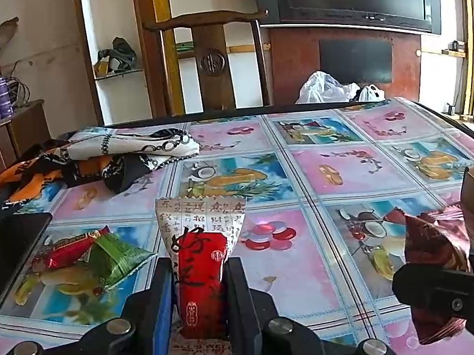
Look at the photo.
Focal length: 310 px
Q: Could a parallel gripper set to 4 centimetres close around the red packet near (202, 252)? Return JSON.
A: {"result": true}
